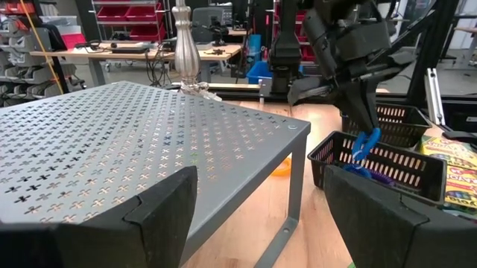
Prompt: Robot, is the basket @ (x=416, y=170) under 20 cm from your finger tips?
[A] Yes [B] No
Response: B

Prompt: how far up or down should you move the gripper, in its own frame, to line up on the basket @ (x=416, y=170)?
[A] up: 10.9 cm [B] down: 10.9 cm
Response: B

